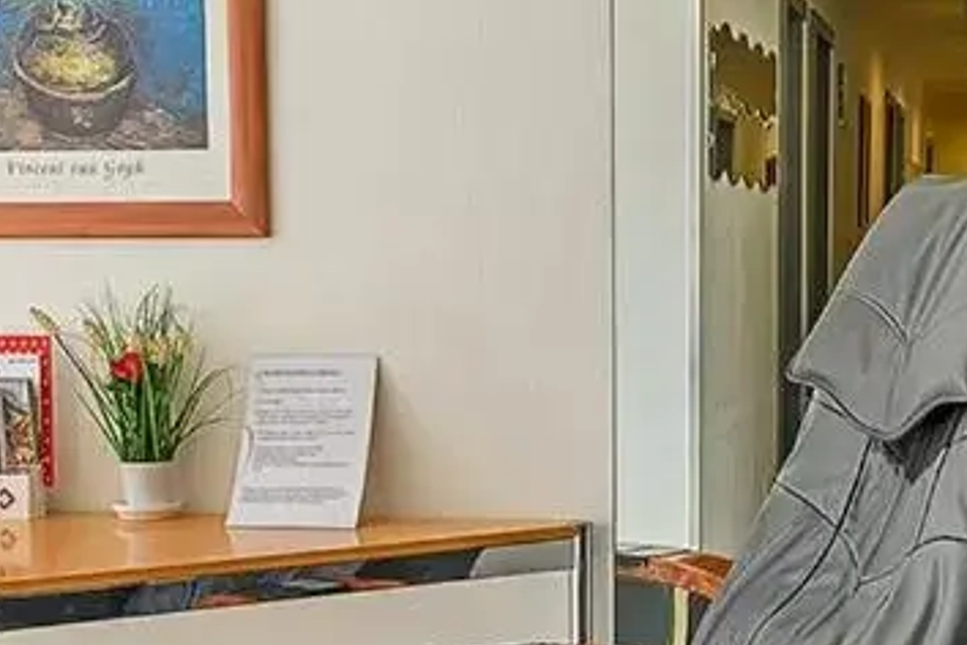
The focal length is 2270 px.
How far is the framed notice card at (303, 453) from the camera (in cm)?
345.7
